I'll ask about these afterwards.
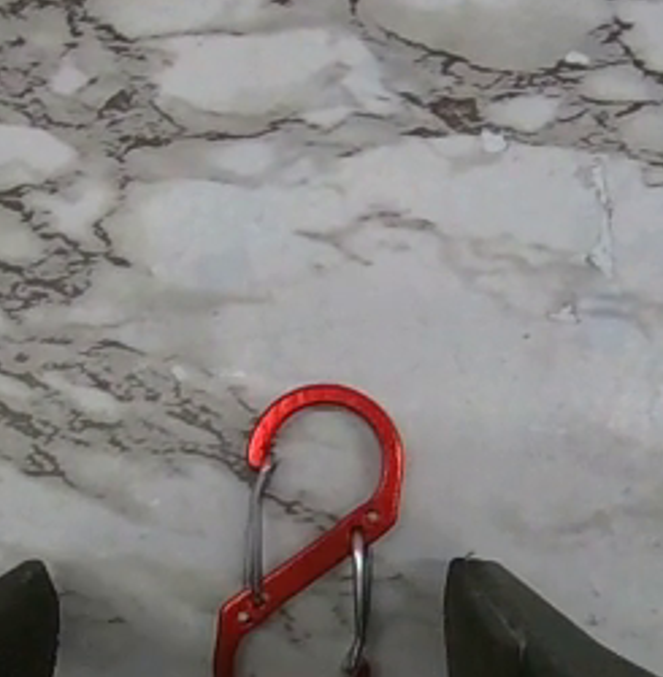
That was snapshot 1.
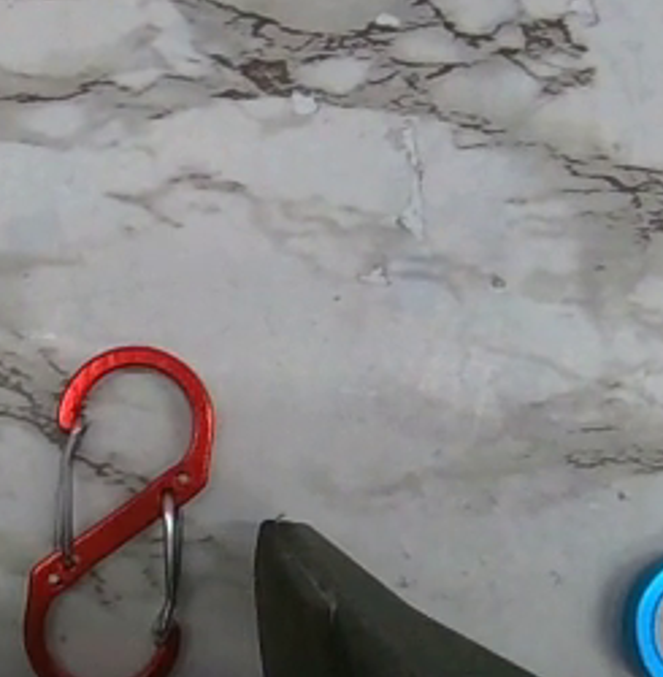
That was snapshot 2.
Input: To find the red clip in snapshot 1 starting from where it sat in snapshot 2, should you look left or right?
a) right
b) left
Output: a) right
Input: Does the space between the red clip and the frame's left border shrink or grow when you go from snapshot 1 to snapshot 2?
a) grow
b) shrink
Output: b) shrink
